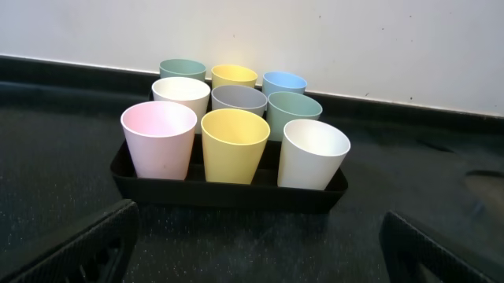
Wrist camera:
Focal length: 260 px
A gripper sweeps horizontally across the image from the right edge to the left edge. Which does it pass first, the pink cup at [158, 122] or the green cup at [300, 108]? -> the green cup
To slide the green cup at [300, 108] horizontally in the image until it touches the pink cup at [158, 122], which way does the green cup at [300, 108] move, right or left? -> left
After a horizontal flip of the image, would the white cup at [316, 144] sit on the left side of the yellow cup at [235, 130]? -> yes
